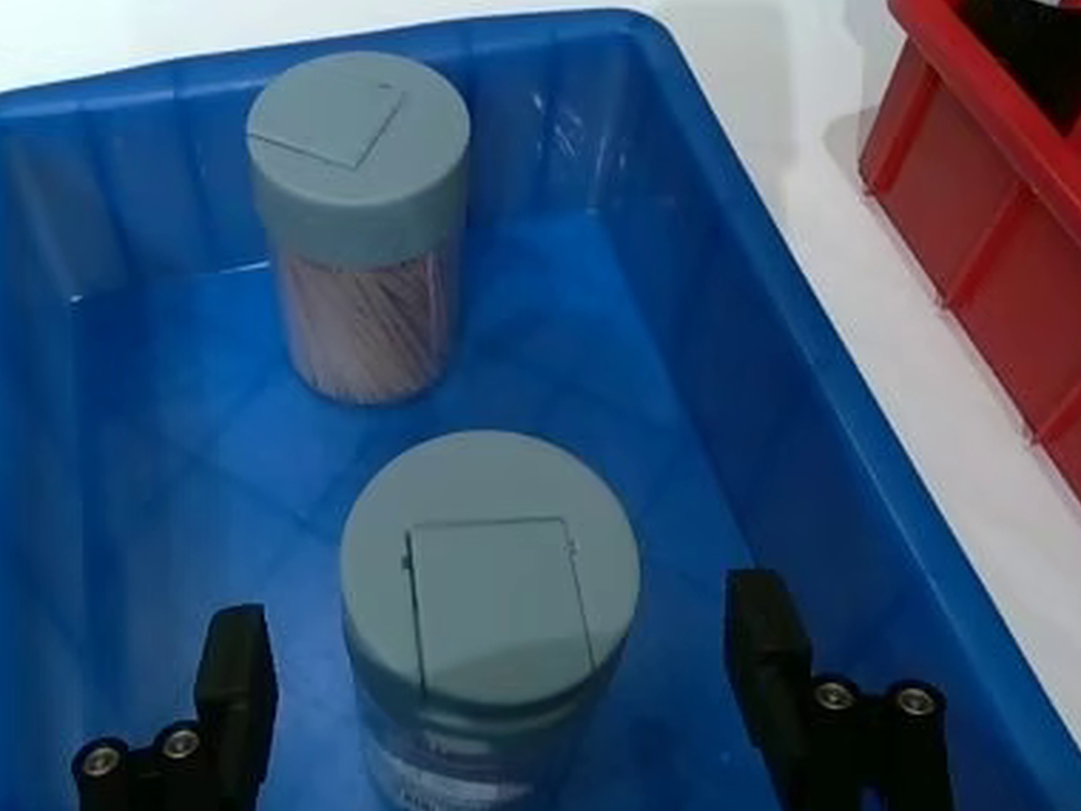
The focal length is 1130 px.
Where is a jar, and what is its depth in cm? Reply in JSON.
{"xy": [362, 132], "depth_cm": 23.8}
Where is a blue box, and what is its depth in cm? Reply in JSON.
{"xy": [146, 473], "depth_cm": 27.4}
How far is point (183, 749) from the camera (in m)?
0.152
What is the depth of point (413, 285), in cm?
25.1
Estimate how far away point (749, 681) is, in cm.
16.3
